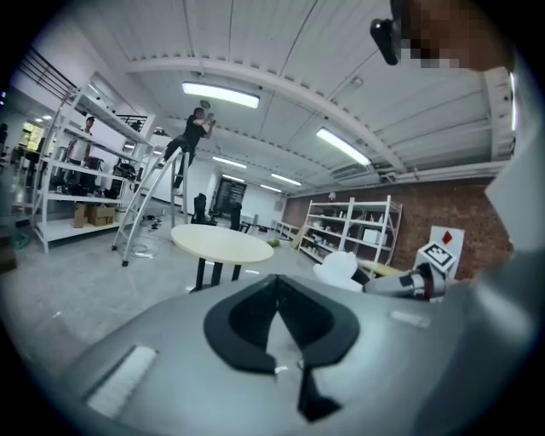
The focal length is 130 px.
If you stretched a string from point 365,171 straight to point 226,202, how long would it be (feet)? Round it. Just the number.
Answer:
17
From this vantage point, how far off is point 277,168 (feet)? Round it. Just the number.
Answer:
14
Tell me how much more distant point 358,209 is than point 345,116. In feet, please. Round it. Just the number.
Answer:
5
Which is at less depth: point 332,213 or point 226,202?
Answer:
point 332,213
